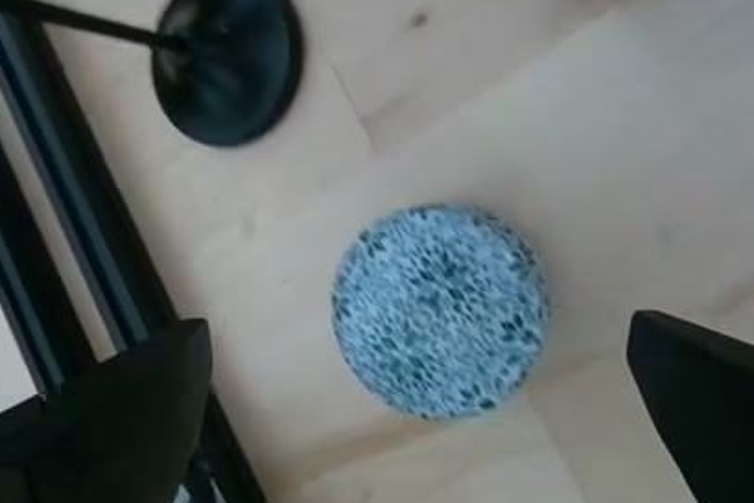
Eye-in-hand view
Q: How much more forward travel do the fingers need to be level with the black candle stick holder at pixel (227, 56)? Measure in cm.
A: It's 15.0 centimeters.
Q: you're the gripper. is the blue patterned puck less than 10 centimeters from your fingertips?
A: yes
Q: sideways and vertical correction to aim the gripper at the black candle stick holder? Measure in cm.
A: About 6.4 centimeters left and 4.0 centimeters up.
